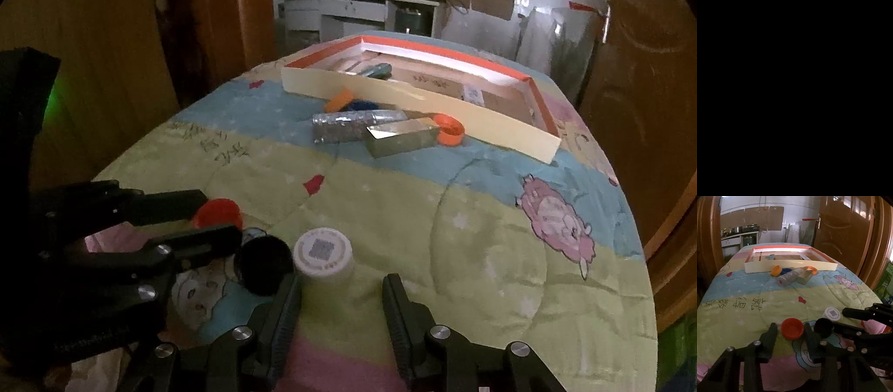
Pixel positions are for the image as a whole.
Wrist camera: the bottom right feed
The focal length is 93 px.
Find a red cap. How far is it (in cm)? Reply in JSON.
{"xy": [792, 328], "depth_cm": 11.5}
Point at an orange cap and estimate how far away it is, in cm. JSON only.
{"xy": [776, 270], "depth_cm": 22.0}
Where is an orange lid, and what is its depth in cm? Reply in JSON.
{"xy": [814, 270], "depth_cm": 25.2}
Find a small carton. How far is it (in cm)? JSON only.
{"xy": [804, 277], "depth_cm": 20.5}
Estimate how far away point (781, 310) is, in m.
0.150
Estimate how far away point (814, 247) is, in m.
1.122
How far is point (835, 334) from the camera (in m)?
0.124
